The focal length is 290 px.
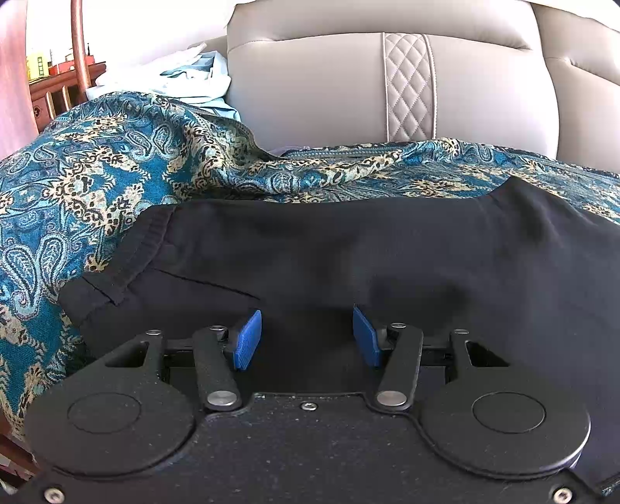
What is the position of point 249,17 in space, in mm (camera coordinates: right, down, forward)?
(-124, -480, 463)

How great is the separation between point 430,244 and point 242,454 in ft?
0.575

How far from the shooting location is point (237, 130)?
1.548ft

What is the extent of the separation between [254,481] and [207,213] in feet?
0.680

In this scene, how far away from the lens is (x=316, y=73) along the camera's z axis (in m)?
0.454

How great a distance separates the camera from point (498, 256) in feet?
0.567

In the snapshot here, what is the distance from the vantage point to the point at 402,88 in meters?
0.418

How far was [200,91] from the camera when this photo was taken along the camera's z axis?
469 mm

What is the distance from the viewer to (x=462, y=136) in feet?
1.395

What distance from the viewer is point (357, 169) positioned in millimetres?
325

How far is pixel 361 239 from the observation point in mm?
188

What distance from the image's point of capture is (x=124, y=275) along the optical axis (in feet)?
0.621

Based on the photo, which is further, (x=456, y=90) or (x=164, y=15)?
(x=164, y=15)

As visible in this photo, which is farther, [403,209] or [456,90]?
[456,90]

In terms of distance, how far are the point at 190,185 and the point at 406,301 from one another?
284 millimetres

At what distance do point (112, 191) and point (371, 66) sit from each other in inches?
17.26

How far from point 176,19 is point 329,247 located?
1.057 meters

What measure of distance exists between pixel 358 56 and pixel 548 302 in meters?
0.472

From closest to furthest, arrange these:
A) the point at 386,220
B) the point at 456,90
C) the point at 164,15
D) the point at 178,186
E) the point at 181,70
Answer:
the point at 386,220, the point at 178,186, the point at 456,90, the point at 181,70, the point at 164,15

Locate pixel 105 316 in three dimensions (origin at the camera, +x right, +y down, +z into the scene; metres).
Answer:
(-0.133, 0.047, 0.152)

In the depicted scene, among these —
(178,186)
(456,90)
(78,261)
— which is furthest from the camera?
(456,90)

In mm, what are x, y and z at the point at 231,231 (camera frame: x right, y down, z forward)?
(-57, -10, 210)

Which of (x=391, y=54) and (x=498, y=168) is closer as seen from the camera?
(x=498, y=168)
